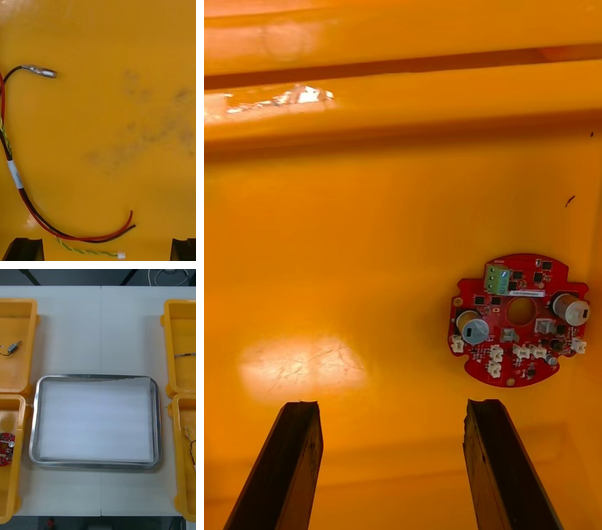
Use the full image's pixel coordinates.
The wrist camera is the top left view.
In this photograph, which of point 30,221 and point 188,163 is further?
point 30,221

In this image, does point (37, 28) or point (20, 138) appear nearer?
point (37, 28)

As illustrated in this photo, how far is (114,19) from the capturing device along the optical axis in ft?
0.552

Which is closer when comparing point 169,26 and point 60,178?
point 169,26

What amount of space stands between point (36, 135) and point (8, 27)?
2.86 inches

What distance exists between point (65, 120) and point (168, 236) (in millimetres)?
118

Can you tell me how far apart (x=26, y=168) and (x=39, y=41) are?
0.090 meters

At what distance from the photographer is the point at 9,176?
0.689 ft

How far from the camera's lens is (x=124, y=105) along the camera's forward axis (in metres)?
0.186

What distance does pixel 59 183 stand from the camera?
0.209m

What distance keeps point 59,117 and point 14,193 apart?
69 mm

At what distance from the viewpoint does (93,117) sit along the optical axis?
190 millimetres

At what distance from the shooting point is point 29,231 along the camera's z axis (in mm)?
225

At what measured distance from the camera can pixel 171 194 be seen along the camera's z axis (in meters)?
0.205

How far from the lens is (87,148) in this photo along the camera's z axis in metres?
0.198

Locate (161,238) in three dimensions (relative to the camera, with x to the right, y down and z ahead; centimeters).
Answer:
(4.8, 8.2, 21.9)

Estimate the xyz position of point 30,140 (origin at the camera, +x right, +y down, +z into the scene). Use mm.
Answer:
(-47, 7, 199)
